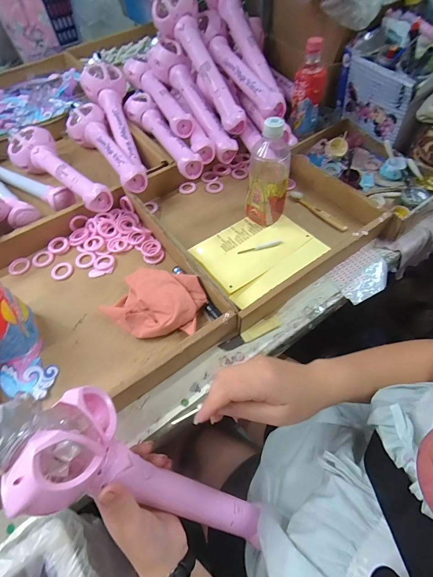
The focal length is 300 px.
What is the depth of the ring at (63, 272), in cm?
53.9
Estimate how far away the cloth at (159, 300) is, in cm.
47.6
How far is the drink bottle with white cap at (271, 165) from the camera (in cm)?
52.1
